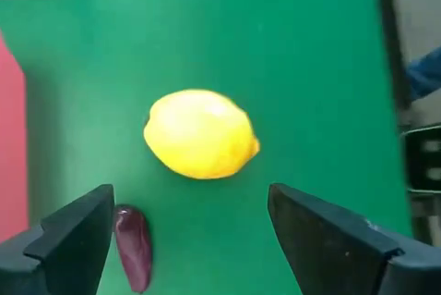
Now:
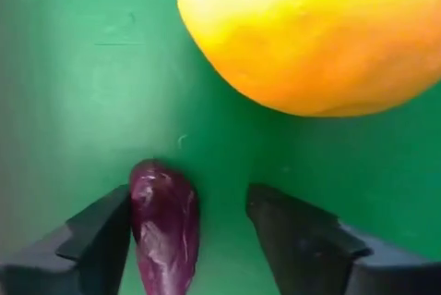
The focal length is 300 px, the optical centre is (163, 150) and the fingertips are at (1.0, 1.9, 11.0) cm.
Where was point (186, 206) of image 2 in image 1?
[141, 223]
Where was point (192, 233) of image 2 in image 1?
[147, 239]
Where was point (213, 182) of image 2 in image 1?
[156, 216]
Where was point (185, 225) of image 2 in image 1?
[142, 234]
